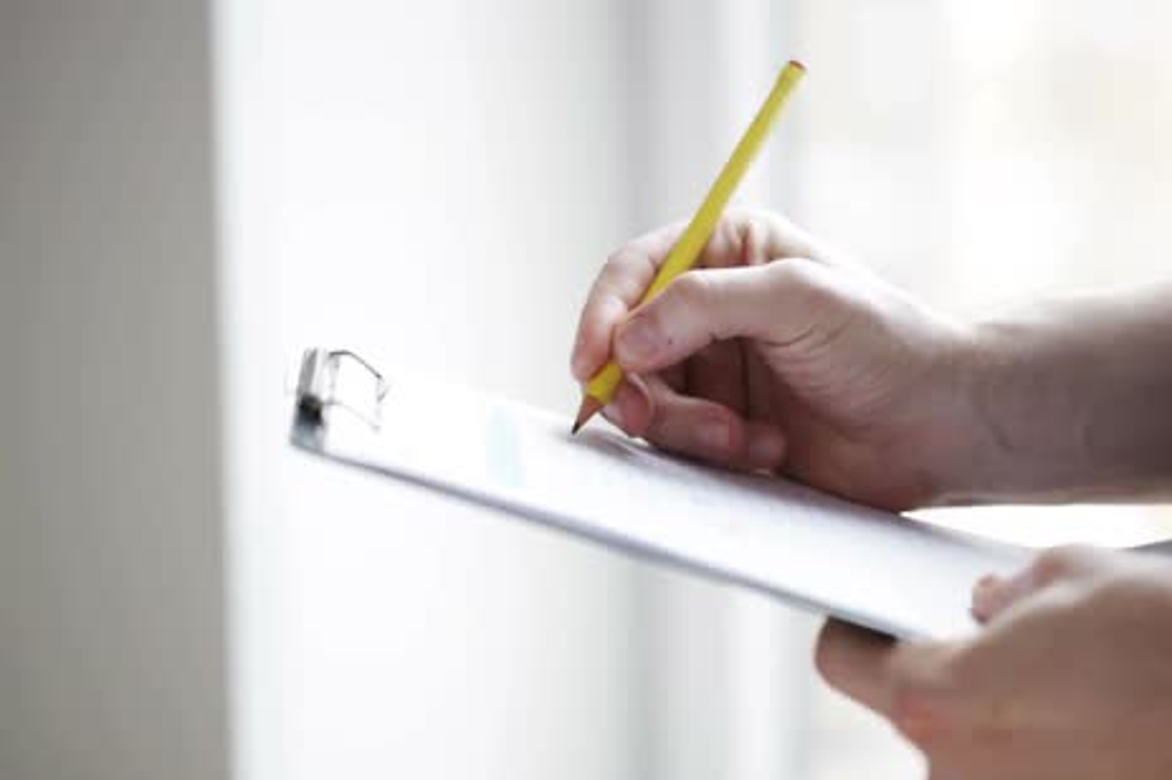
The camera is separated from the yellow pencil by 0.925 metres.
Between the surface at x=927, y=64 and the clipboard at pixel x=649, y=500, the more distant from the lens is the surface at x=927, y=64.
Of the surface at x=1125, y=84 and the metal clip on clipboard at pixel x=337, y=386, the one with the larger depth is the surface at x=1125, y=84.
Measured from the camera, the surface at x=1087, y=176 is 1.169 metres away.
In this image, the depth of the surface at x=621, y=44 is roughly 1.221 metres.
